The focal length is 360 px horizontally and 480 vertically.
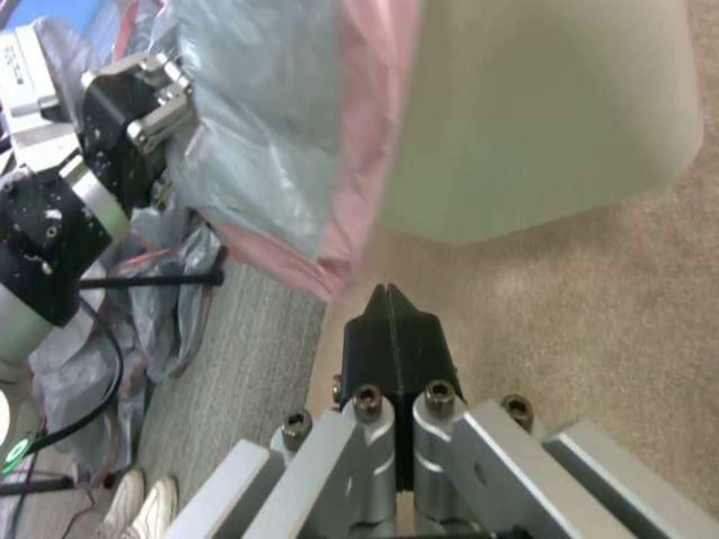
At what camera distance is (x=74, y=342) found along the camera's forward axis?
0.773 m

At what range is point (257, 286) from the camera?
0.791m

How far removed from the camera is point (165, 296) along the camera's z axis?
82.6 cm

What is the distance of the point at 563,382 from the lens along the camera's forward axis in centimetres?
41.6

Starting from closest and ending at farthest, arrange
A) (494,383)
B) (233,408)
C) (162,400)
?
(494,383)
(233,408)
(162,400)

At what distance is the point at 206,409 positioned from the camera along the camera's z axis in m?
0.757

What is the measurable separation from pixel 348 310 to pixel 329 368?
0.264 feet

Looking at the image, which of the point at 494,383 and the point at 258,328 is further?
the point at 258,328

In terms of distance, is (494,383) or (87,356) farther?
(87,356)

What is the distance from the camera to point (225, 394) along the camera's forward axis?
2.410 ft

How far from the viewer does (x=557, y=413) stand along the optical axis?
0.410 metres

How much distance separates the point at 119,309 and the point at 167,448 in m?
0.256

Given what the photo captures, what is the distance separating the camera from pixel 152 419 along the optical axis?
87.9cm

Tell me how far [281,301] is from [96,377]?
0.445 meters

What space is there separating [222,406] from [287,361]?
0.177m

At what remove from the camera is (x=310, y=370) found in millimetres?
620

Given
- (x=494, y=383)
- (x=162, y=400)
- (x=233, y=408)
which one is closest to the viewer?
(x=494, y=383)

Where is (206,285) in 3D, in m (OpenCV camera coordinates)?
(-0.377, 0.026, 0.890)

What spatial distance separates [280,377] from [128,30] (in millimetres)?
756

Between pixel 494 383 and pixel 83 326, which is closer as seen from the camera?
pixel 494 383

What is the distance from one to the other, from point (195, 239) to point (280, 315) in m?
0.302

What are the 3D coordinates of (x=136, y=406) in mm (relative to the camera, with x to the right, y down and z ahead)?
(-539, 243, 873)

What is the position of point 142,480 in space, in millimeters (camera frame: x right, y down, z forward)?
(-491, 353, 815)
